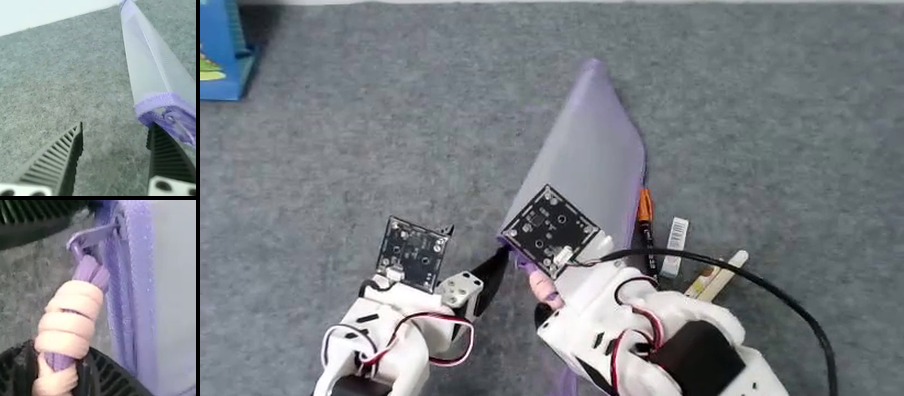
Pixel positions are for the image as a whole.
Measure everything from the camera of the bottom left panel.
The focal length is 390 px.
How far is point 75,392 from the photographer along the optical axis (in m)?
0.122

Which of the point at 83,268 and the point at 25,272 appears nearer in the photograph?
the point at 83,268

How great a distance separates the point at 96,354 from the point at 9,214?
2.06 inches

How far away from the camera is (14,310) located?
0.246 metres

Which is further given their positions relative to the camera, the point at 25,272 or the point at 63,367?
the point at 25,272

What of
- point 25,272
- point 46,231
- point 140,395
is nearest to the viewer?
point 140,395

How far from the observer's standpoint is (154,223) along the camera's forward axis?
0.135 meters

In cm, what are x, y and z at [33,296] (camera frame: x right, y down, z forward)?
(-4.2, -0.1, 24.9)

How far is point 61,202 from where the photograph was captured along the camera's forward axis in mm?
138

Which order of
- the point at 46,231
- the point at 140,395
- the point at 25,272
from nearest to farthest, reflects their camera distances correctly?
the point at 140,395 < the point at 46,231 < the point at 25,272

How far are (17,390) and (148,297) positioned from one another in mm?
59

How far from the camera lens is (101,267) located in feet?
0.413

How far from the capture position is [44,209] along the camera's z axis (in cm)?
13.2

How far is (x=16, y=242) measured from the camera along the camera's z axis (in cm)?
12.7

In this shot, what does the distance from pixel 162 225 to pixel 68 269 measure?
12.5 cm

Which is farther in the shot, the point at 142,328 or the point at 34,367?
the point at 142,328

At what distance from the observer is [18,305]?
0.247 meters

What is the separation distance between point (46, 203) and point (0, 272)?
12.6 cm

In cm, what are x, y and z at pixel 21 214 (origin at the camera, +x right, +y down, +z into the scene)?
(-2.5, -2.7, 12.4)

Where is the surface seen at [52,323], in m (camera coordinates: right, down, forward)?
(-0.014, 0.008, 0.117)

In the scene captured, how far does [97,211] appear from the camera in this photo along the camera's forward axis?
0.499ft
